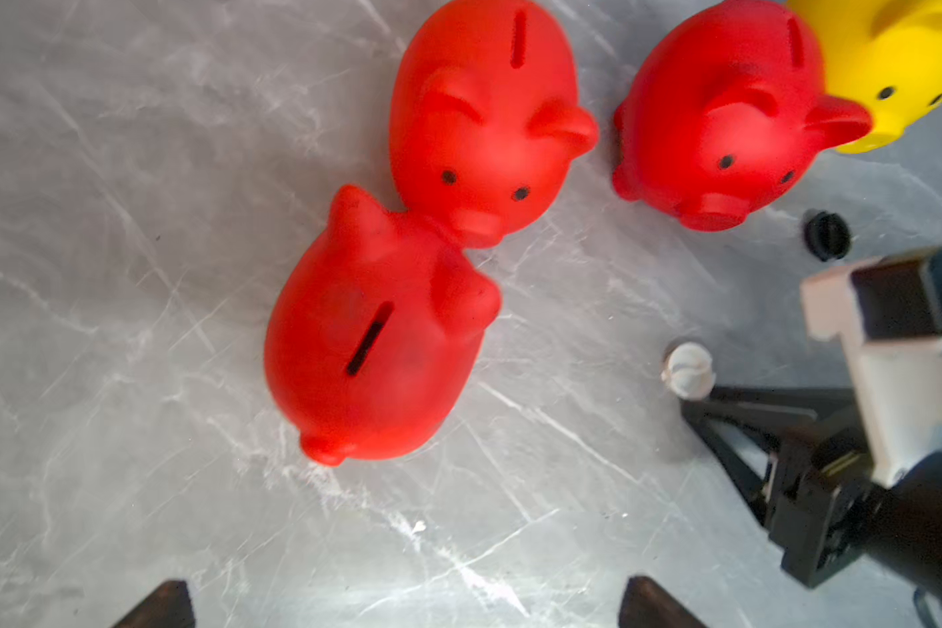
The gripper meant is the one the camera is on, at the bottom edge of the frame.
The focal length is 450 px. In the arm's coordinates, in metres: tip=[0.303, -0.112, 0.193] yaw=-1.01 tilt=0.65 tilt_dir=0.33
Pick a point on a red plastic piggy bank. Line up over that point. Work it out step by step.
Red plastic piggy bank: pixel (386, 311)
Going straight down, the gripper lands at: (359, 490)
Offset right in the picture: about 0.004 m
Offset up in the picture: about 0.080 m
Picture right, in the arm's axes = (cos(yaw), sin(yaw)) = (cos(-1.01), sin(-1.01)) = (0.532, -0.847)
Picture up, in the arm's axes = (-sin(yaw), cos(yaw)) = (0.847, 0.532)
Move = offset right * picture right + offset up * picture up = 0.004 * (0.532, -0.847) + 0.080 * (0.847, 0.532) = (0.070, 0.039) m
New position = tip + move = (0.303, -0.112) + (0.070, 0.039) = (0.373, -0.073) m
Distance to move = sqrt(0.070^2 + 0.039^2) = 0.080 m
Lined up to begin with (within 0.02 m)? 0.080 >= 0.02, so no
